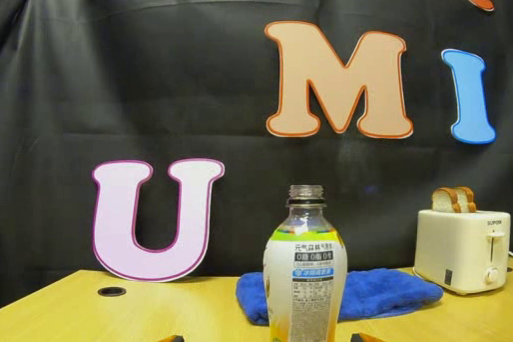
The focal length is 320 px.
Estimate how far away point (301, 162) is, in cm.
67.6
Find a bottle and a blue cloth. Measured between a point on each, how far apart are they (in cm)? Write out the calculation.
Bottle: pixel (303, 260), depth ≈ 19.7 cm
Blue cloth: pixel (387, 292), depth ≈ 43.8 cm
Gap across the image ≈ 19.3 cm
Depth gap = 43.8 − 19.7 = 24.1 cm
Distance = √(gap across the image² + depth gap²) = √(19.3² + 24.1²) = 30.9 cm
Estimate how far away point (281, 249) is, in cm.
20.5
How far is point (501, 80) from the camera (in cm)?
69.4
